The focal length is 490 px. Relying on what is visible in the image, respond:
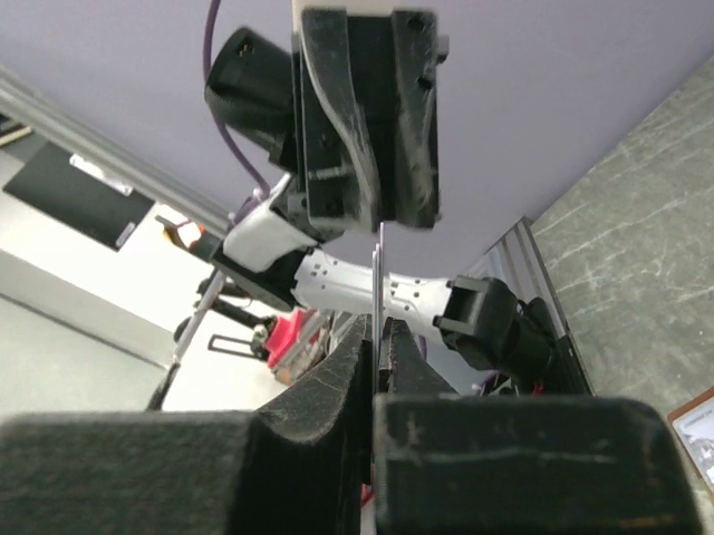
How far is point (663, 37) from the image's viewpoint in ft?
1.98

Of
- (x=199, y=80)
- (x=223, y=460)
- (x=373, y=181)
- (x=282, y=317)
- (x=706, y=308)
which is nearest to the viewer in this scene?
(x=223, y=460)

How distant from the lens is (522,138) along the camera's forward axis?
698 millimetres

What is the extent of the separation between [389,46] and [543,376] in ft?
1.43

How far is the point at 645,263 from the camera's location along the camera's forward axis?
20.04 inches

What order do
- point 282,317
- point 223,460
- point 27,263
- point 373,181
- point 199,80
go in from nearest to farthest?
point 223,460 < point 373,181 < point 199,80 < point 282,317 < point 27,263

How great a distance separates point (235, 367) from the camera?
10.626ft

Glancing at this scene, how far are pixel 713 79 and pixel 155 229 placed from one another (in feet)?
11.90

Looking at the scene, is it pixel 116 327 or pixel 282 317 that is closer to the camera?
pixel 282 317

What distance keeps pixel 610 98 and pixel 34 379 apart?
324.3 centimetres

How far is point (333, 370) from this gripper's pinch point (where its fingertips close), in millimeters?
51

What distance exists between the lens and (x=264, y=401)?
316.9 cm

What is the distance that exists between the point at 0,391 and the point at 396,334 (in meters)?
3.36

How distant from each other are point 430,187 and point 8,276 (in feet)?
12.00

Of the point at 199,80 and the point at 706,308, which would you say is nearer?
the point at 706,308

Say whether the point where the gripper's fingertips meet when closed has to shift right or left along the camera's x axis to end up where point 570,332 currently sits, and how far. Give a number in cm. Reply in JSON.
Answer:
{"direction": "right", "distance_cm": 24.7}

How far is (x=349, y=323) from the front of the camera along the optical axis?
1257 millimetres

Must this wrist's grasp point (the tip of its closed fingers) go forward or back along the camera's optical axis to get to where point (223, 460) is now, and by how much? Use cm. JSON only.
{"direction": "back", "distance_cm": 11.6}

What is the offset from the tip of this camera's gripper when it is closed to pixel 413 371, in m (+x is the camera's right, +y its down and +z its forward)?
(0.002, 0.003, -0.053)

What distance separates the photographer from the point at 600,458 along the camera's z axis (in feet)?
0.10

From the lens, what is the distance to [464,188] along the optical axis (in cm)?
75.6

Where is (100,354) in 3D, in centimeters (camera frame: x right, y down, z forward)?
(-156.7, 53.9, 313.3)

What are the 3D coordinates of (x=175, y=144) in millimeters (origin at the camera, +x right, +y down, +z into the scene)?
(-274, -188, 765)

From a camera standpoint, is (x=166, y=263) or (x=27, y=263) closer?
(x=27, y=263)

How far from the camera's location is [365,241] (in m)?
0.82

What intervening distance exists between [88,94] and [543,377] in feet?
2.42

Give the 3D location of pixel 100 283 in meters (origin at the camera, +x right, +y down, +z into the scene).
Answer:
(-1.603, 0.101, 3.206)
